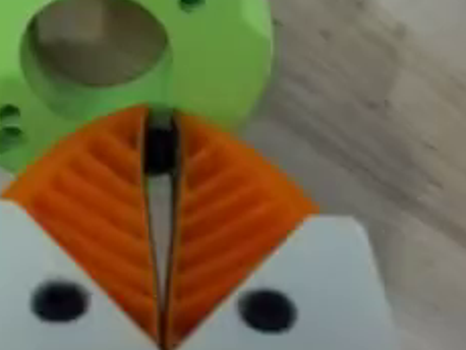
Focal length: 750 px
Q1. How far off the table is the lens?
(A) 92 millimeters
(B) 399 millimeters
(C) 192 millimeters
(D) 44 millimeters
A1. C

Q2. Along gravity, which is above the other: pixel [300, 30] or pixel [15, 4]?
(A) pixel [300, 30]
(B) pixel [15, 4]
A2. B

